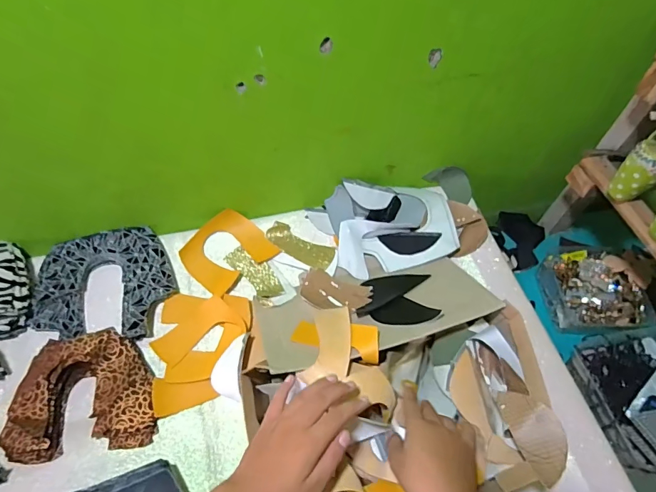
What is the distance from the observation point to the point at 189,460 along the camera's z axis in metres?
0.526

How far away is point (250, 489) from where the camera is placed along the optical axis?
0.352 meters

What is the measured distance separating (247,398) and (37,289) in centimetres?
38.7

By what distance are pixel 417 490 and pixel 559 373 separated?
311 millimetres

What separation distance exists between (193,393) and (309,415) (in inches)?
9.77

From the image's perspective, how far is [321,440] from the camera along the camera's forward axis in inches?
14.84

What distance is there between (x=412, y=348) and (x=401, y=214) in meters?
0.264

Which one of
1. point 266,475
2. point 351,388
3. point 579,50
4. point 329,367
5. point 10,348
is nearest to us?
point 266,475

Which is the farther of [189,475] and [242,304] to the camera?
[242,304]

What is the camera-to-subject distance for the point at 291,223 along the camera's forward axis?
0.718 meters

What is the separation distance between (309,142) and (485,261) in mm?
351

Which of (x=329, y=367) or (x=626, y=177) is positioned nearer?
(x=329, y=367)

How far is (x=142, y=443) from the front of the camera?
52.7 centimetres

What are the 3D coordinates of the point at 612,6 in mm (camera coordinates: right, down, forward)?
(417, -352, 608)

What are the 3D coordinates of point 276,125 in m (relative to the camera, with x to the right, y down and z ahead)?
(-0.072, -0.168, 0.578)

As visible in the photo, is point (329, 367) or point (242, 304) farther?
point (242, 304)

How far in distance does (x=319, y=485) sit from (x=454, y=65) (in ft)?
1.763

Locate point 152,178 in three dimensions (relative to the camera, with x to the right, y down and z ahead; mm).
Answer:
(-278, -107, 659)

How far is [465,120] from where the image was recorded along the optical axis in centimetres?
66.9

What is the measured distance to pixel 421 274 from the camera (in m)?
0.643

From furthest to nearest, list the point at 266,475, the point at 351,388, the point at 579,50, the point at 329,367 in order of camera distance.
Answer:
1. the point at 579,50
2. the point at 329,367
3. the point at 351,388
4. the point at 266,475

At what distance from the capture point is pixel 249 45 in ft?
1.583

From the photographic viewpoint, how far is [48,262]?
63.8cm
